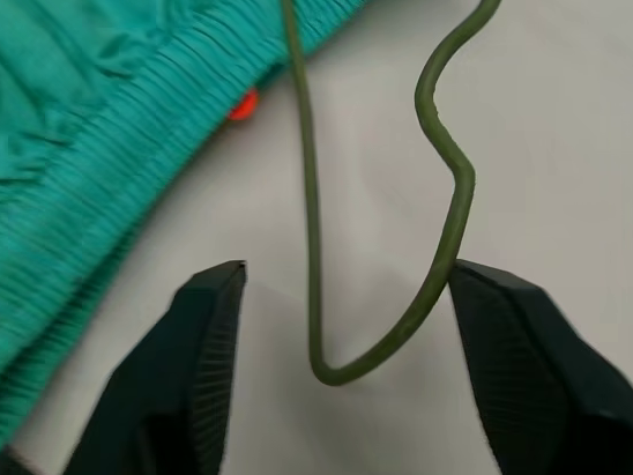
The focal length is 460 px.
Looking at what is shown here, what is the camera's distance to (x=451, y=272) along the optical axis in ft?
0.314

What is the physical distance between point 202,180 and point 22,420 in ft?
0.238

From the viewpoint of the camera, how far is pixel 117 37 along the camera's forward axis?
11.6cm

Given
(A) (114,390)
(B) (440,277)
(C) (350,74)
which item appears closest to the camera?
(A) (114,390)

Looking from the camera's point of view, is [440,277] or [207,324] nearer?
[207,324]

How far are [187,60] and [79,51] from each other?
1.09 inches

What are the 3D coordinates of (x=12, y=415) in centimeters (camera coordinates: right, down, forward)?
(-7.0, 4.1, 10.2)

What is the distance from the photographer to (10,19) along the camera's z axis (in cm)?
11.0

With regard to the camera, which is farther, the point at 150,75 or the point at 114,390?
the point at 150,75

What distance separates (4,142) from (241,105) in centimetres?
6.1

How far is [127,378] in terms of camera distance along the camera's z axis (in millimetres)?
62

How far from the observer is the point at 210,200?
5.02 inches

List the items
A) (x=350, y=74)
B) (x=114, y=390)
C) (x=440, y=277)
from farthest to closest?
(x=350, y=74) > (x=440, y=277) > (x=114, y=390)

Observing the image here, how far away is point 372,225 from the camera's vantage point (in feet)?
0.446

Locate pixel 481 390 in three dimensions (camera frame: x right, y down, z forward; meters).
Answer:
(0.029, 0.027, 0.083)

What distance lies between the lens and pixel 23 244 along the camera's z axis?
10.0 cm

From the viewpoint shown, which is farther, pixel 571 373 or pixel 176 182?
pixel 176 182

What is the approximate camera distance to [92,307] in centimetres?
11.3

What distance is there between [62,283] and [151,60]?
0.193 feet

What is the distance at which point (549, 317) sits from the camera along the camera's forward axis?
0.232 ft

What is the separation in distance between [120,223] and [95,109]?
2.9 centimetres

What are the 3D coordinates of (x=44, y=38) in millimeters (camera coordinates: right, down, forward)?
(-69, -50, 112)

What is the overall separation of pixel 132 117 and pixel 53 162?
0.021 m
